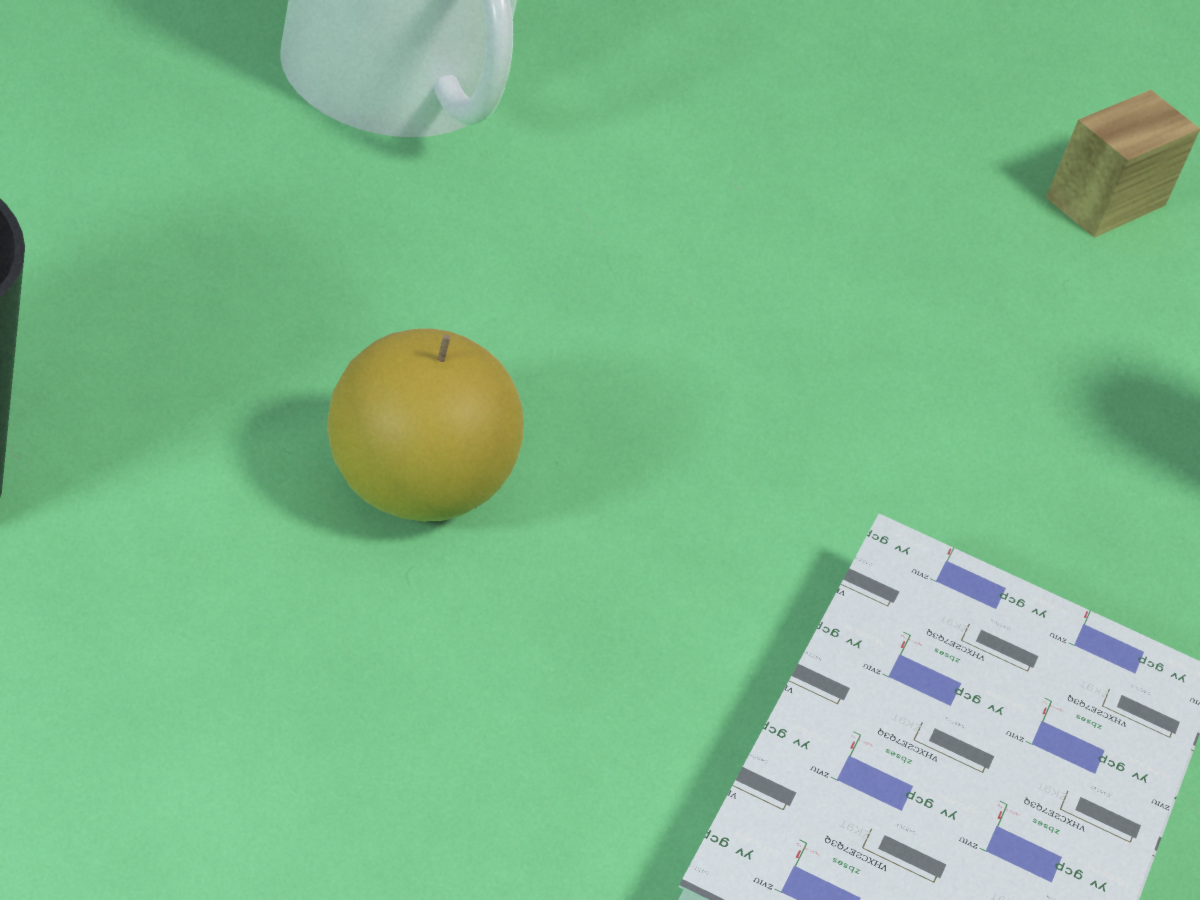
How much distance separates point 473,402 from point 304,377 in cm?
9.8

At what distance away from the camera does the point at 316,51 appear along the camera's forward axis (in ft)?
3.590

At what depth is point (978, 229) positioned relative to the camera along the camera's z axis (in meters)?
1.145

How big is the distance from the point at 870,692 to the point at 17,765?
27.2cm

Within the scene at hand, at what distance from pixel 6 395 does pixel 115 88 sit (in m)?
0.237

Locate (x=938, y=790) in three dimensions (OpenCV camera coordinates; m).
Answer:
(0.107, 0.108, 0.891)

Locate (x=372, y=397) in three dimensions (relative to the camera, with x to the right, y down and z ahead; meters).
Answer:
(-0.075, -0.017, 0.925)

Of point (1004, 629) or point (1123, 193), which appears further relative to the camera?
point (1123, 193)

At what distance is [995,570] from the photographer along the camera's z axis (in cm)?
96.8

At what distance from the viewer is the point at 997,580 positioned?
0.965 m

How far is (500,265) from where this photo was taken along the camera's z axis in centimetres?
106.6

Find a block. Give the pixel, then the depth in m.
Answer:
[1122,163], 1.133 m

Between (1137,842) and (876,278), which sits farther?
(876,278)

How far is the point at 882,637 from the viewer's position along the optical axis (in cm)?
93.4

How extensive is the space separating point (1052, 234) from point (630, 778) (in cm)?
36.3

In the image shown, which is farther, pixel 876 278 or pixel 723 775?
pixel 876 278

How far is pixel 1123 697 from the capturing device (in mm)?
938

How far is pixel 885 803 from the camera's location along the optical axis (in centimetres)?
88.3
